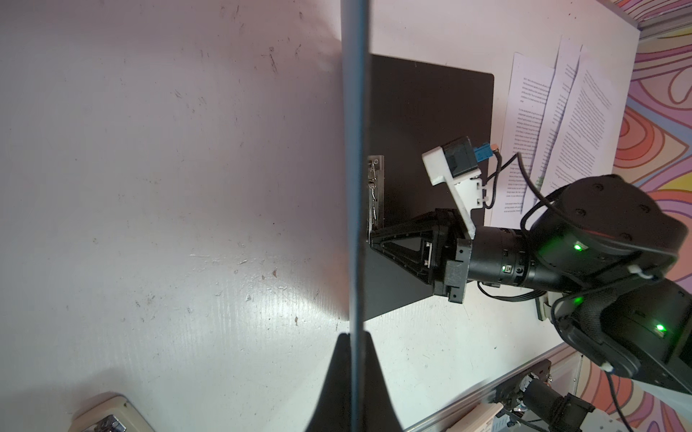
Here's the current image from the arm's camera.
### The surface at <76, 289> is how far from the camera in inches?
7.6 inches

### Estimate the camera's range to the surface at <604, 15>. [inches]
18.5 inches

### Roughly how far is the surface at <604, 15> from the surface at <277, 264> in the actual scene in inches?
29.0 inches

### Say the depth of the surface at <257, 88>. [inches]
8.9 inches

### Out of the surface at <275, 171> and the surface at <600, 70>, which is closer in?
the surface at <275, 171>

### Q: distance between the surface at <600, 70> and the surface at <257, 88> in inches?
26.8 inches

